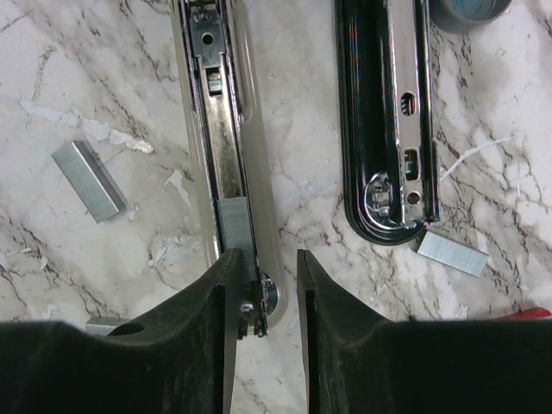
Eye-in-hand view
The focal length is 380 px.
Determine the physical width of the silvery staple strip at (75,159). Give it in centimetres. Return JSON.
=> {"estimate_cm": 1.5}
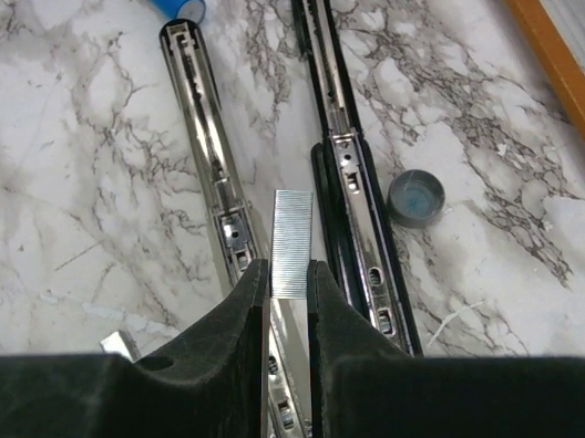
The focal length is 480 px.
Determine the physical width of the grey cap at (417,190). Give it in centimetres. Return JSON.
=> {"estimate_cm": 3.3}
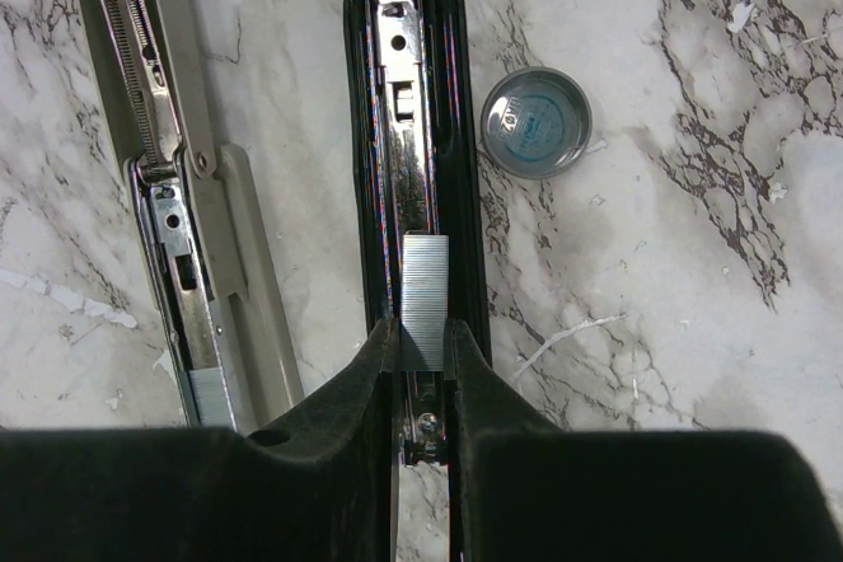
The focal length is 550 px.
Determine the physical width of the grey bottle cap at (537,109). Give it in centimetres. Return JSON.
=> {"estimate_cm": 3.1}
